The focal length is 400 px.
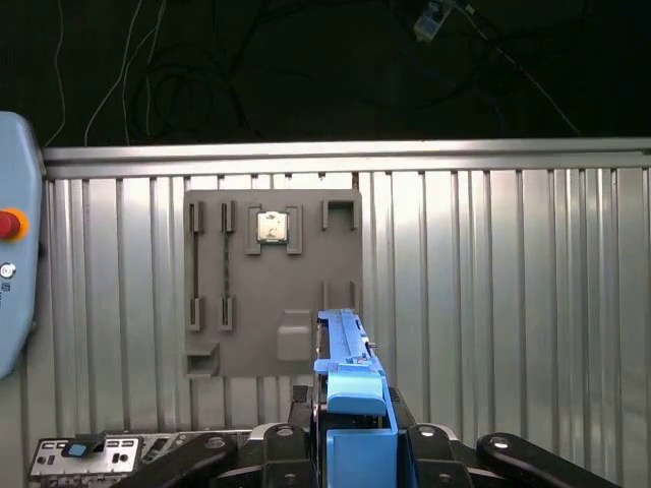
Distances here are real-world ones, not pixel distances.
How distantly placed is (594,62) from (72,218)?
160.8 centimetres

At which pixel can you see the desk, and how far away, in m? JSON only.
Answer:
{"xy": [509, 286], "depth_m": 0.488}

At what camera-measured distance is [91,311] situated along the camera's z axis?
47.3cm

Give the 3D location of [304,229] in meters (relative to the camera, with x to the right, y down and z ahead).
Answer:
(-0.024, -0.023, 0.470)

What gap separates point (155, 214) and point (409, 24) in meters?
1.198

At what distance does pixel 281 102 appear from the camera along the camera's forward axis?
4.324ft

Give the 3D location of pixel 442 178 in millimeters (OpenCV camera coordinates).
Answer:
(142, -86, 485)

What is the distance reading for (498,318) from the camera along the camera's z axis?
0.488 metres

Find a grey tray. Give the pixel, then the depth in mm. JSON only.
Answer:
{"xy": [245, 306], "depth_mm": 469}

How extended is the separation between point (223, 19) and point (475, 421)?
4.495ft

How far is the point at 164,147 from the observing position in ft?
1.552

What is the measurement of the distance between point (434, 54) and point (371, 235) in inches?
43.16

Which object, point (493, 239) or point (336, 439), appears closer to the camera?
point (336, 439)

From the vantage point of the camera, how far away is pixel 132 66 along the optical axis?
1314 millimetres

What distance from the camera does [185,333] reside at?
1.506 ft

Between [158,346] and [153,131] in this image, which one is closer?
[158,346]

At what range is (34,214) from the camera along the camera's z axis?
1.432 ft

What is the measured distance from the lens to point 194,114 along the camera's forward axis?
1315 millimetres

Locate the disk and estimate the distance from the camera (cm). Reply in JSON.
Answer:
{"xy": [343, 341], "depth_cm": 17.4}

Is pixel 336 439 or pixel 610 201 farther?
pixel 610 201
